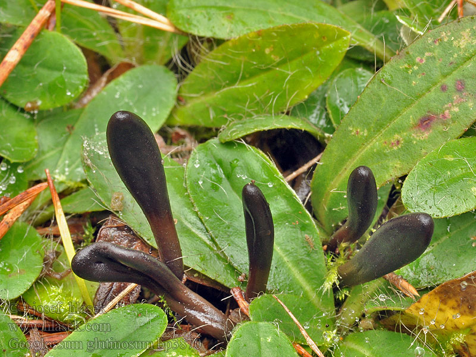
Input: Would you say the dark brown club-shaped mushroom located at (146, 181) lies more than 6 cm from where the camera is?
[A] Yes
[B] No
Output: [A]
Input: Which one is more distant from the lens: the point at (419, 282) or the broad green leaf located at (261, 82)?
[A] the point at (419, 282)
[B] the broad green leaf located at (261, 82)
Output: [B]
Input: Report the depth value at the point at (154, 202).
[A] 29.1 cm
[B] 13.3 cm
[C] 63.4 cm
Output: [B]
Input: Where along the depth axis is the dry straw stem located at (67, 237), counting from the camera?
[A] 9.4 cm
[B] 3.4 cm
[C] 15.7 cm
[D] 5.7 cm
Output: [C]
